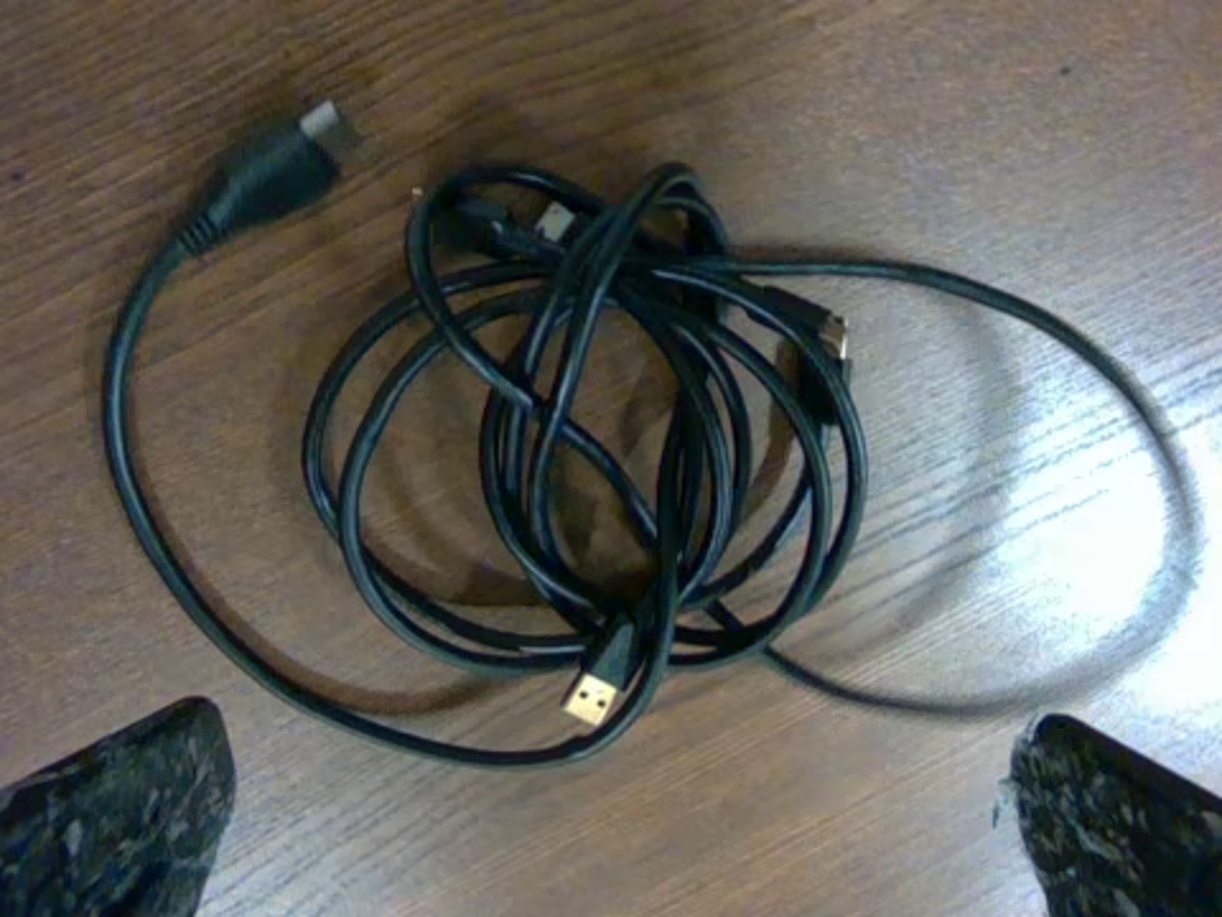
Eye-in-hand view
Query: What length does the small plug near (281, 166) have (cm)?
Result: 4.5 cm
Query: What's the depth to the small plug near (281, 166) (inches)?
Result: 8.3 in
